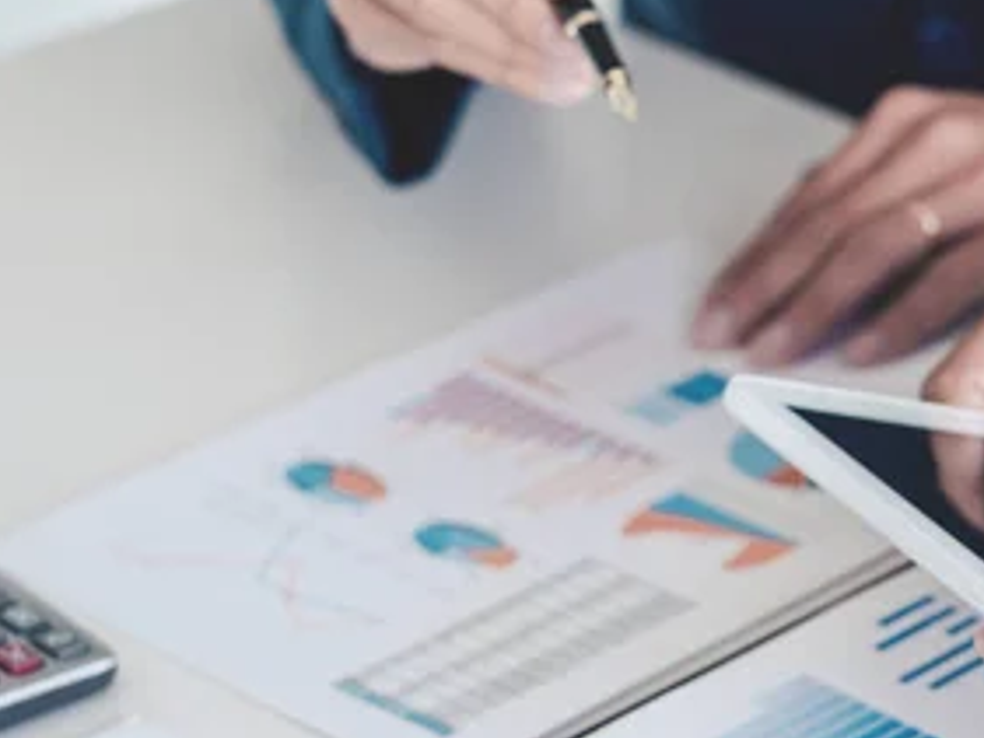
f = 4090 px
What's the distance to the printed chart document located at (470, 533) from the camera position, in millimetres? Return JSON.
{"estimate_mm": 1261}
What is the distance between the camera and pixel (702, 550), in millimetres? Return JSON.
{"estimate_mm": 1251}
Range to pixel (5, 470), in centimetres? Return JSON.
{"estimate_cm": 130.4}
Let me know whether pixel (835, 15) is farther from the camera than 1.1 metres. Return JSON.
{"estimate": true}
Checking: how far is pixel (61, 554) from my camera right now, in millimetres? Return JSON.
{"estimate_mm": 1254}
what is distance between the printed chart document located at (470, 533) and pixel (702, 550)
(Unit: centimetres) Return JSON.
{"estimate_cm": 7.3}
